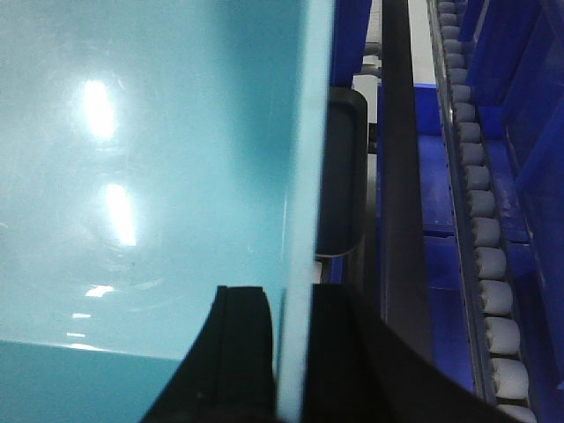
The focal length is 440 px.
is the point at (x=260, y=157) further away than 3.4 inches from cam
yes
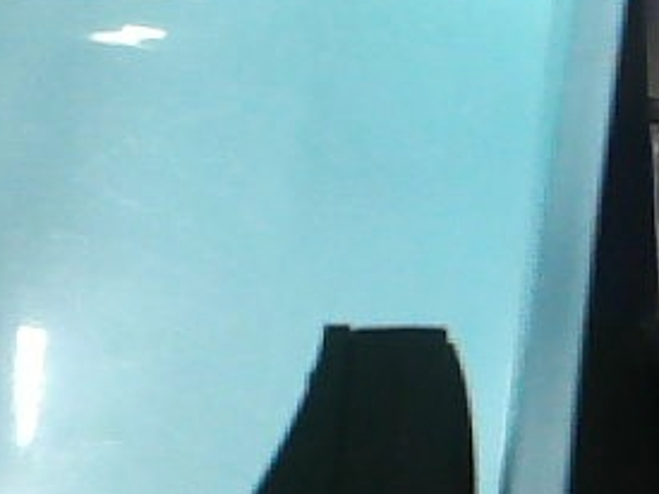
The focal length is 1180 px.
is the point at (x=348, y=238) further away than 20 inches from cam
no
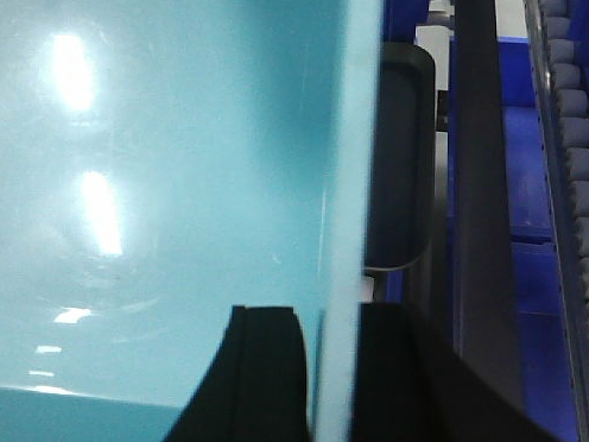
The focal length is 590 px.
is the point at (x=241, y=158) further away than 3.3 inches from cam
yes
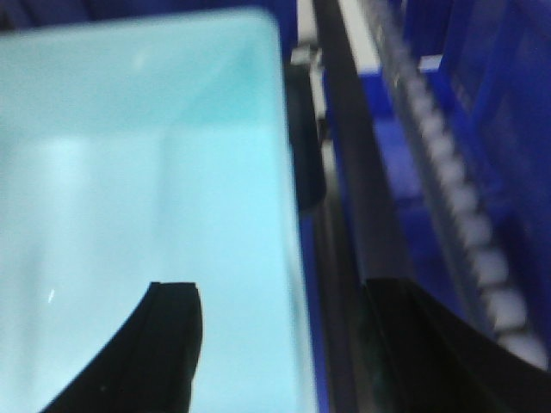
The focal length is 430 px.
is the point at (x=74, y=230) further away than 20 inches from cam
no
